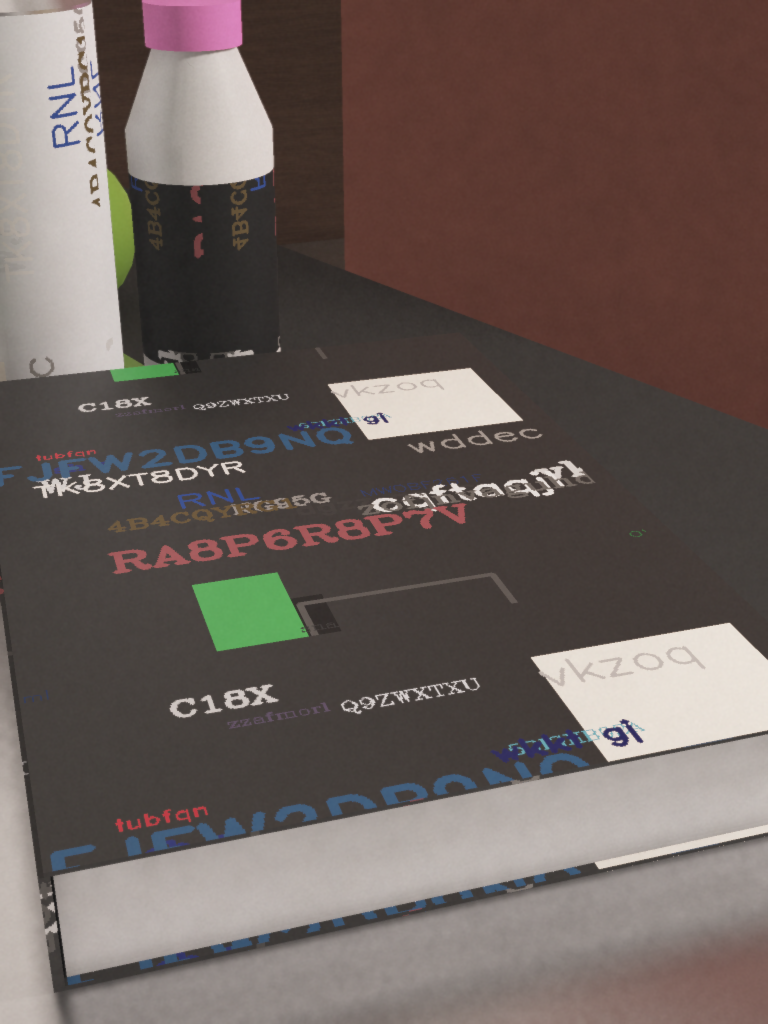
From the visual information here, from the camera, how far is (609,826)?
26.7 cm

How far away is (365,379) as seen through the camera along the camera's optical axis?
42.7 cm

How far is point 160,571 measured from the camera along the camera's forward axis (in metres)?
0.321

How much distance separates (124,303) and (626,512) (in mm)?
302

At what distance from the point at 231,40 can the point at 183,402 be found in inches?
4.54

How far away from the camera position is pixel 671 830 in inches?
10.73

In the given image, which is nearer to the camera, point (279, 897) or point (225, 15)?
point (279, 897)

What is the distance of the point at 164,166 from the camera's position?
0.437 m

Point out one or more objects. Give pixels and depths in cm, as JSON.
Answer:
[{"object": "bottle", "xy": [201, 190], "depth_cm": 43.9}]

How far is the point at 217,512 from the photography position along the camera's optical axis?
0.348 m

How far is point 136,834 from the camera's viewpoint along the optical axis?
0.239 metres

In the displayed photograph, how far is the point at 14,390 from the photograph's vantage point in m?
0.420

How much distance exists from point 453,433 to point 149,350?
131mm

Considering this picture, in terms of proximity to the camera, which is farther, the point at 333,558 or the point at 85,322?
the point at 85,322

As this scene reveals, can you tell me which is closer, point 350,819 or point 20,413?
point 350,819

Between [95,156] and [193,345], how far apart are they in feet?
0.224

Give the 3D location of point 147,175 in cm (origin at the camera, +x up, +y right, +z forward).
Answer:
(10.5, -7.4, 44.2)

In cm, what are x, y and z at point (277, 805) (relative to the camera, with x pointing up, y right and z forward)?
(-5.1, -1.9, 24.6)
